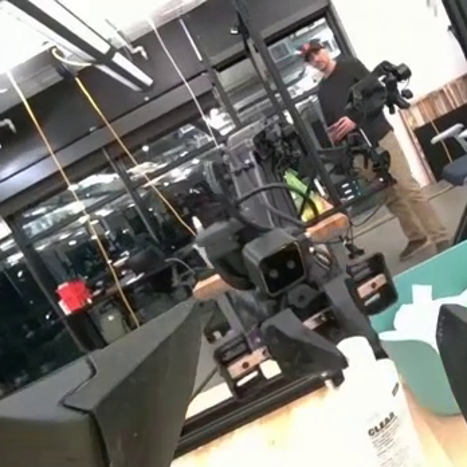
- I'm aiming for the small white bottle seen at x=376, y=409: left or right from here?
- Right.
- Depth to the small white bottle seen at x=376, y=409, please.
- 32.5 centimetres.
